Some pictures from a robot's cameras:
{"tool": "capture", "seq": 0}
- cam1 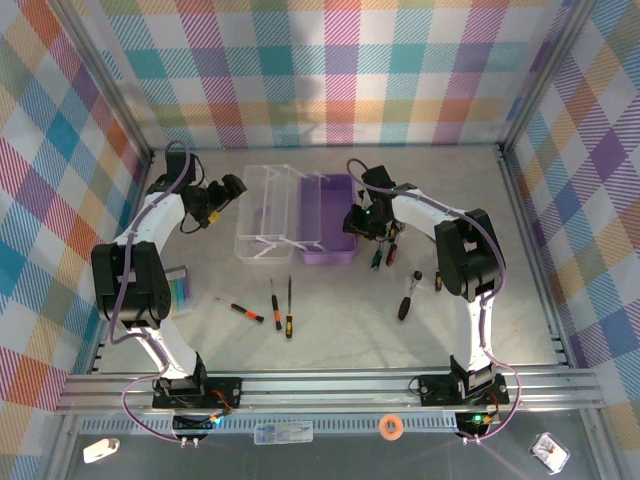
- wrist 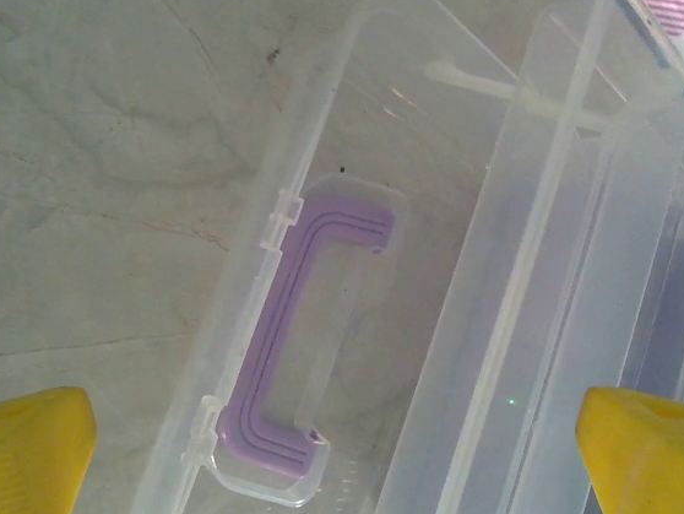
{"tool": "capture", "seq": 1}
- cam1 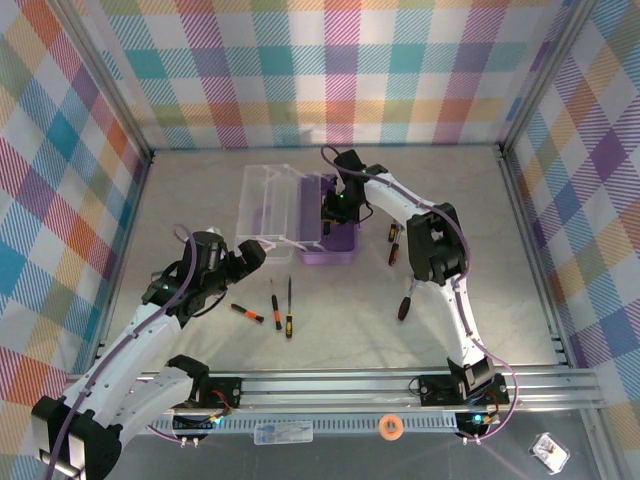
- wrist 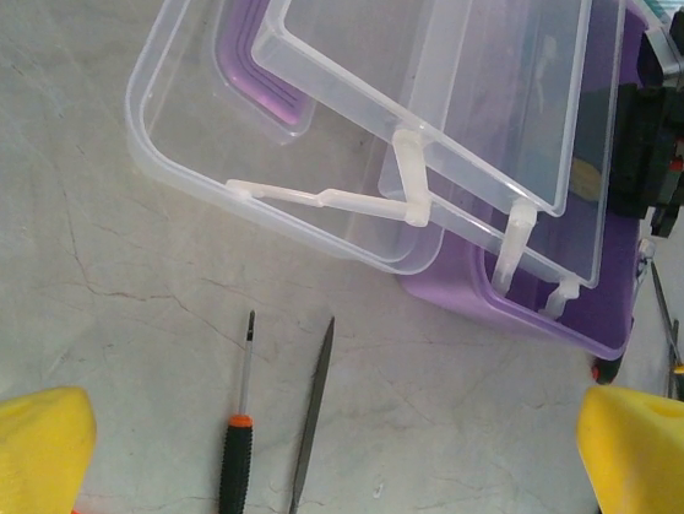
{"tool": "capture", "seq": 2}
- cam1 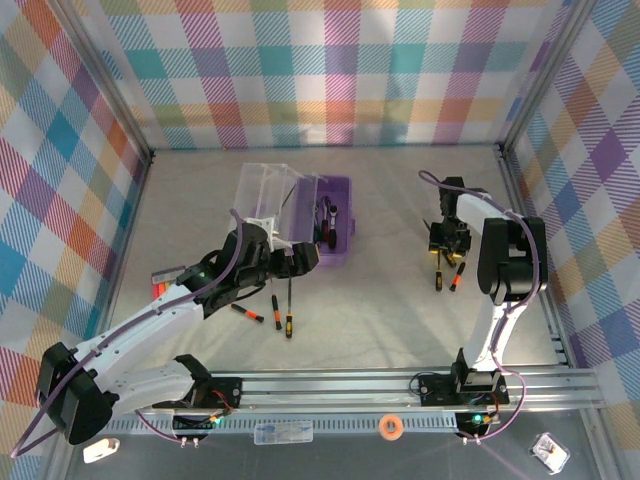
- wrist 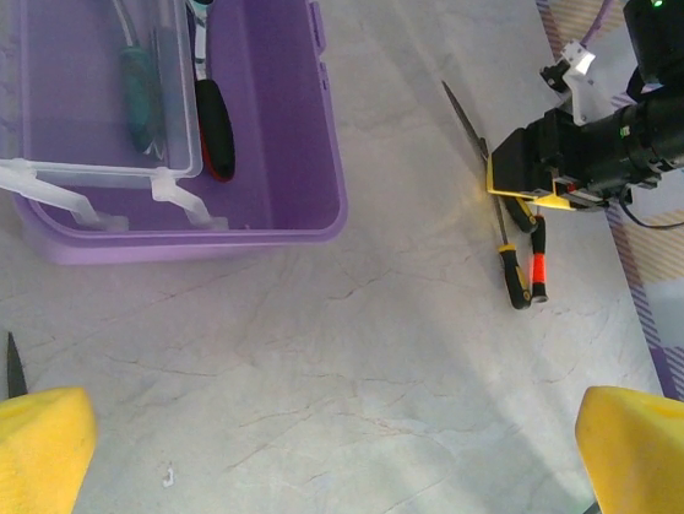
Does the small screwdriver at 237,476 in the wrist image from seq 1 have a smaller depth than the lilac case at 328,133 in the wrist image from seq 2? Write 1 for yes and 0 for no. 1
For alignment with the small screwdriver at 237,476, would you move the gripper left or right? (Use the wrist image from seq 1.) Left.
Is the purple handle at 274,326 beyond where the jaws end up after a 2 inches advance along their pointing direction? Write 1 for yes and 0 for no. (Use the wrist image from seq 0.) 1
